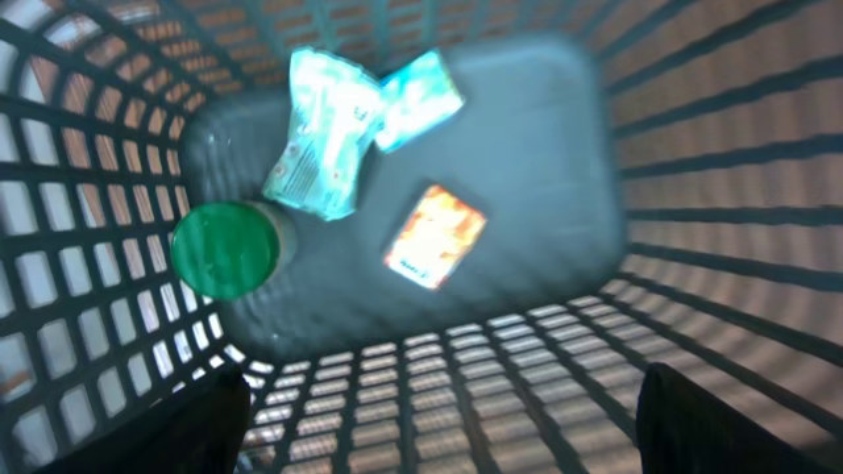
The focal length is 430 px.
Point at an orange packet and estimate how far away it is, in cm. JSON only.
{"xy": [443, 228], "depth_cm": 34.1}
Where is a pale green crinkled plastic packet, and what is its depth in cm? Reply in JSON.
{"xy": [335, 91], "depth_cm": 31.7}
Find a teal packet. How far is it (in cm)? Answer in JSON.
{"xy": [419, 92], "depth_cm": 33.4}
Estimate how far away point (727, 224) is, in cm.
26.9
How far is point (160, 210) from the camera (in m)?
0.31
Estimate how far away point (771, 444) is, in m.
0.06
